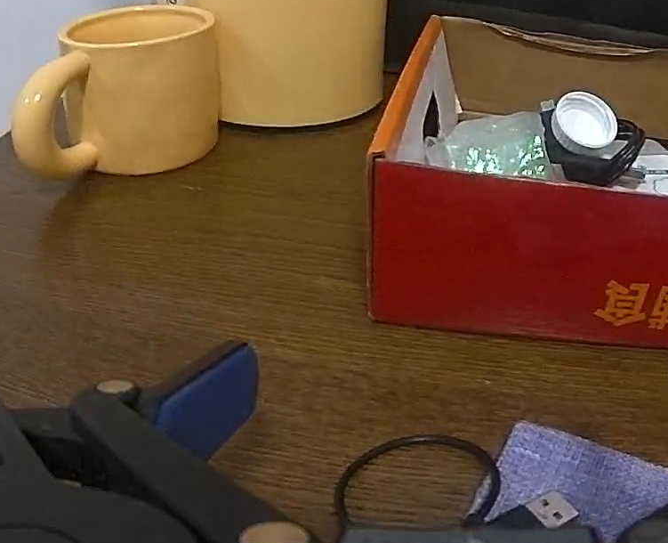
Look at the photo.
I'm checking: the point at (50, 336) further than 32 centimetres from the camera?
no
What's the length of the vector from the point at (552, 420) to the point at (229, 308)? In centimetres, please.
Straight line: 13.4 centimetres.
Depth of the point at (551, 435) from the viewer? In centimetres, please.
That's 20.4 centimetres.
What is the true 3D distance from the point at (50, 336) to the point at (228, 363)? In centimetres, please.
That's roughly 15.6 centimetres.
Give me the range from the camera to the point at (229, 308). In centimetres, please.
27.1 centimetres, roughly.
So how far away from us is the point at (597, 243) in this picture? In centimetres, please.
It's roughly 21.7 centimetres from the lens.
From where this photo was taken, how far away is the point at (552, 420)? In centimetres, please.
21.6 centimetres.
